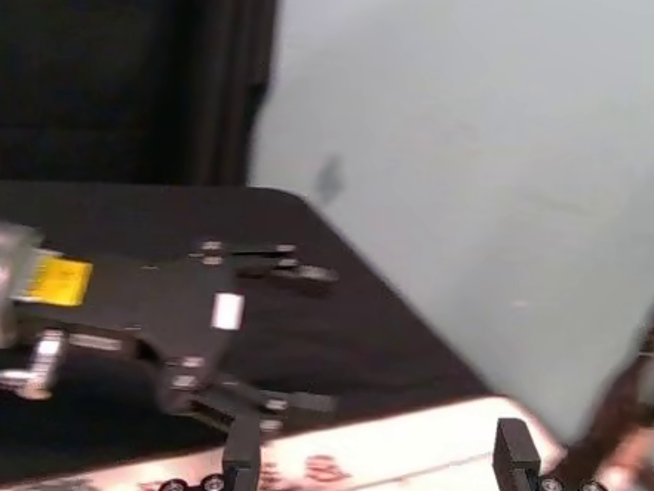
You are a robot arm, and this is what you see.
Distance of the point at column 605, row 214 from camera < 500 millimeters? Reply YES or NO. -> YES
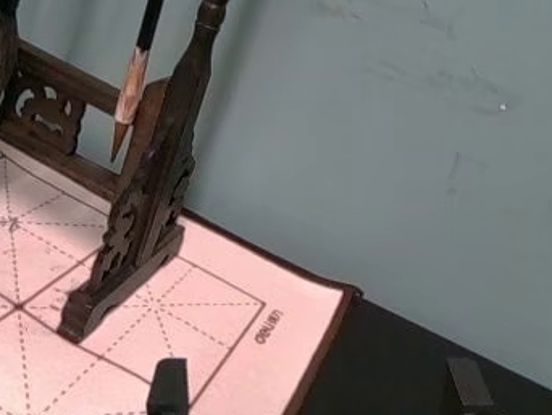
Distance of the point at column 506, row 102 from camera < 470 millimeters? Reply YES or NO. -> YES
